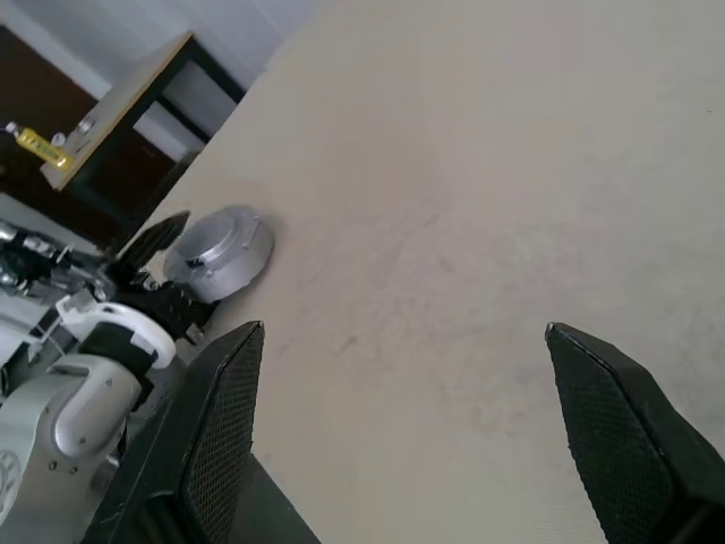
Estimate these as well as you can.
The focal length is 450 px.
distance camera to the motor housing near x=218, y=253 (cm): 36.2
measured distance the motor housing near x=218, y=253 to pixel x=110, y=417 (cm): 14.4
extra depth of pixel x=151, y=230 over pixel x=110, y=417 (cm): 9.3
